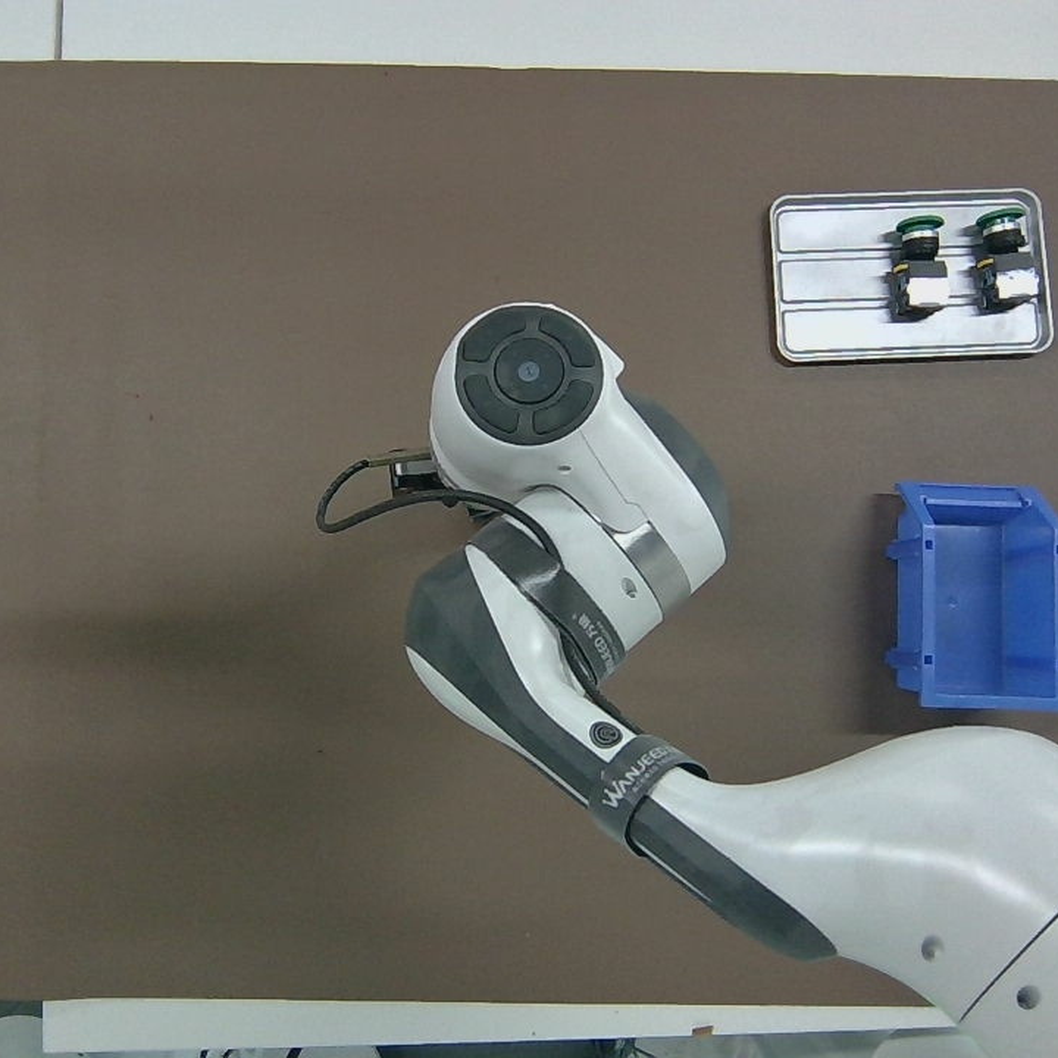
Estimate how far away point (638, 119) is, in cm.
88.2
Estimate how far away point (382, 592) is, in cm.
84.5
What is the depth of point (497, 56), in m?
0.888
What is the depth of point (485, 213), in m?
0.879
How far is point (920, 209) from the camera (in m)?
0.872
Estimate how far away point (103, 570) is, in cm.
84.6
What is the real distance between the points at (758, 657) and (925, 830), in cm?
47.8
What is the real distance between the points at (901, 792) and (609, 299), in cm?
57.9
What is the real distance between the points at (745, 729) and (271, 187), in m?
0.619
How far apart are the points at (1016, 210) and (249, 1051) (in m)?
0.957
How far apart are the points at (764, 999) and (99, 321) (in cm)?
79.3
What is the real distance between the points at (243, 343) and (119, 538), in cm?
19.7
